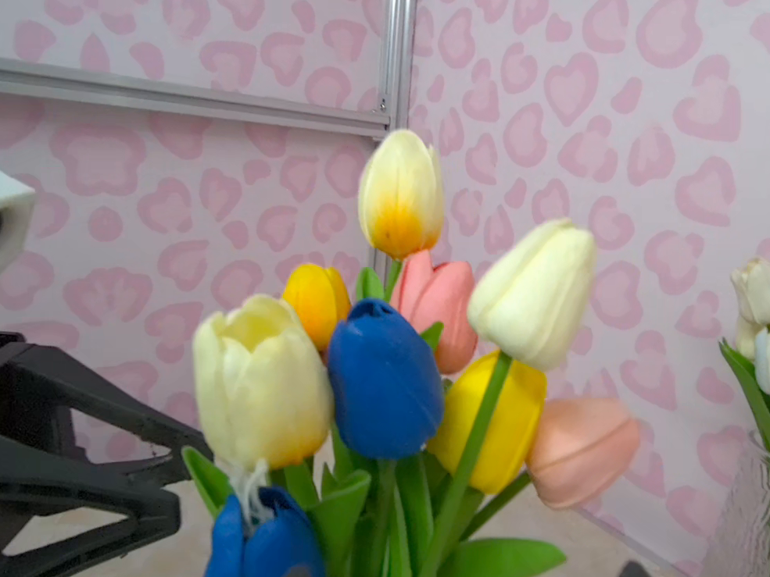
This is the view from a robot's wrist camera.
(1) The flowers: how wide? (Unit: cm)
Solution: Roughly 2.9 centimetres.
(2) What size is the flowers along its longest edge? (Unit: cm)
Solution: Roughly 4.3 centimetres.
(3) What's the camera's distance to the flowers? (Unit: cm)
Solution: Roughly 14.2 centimetres.
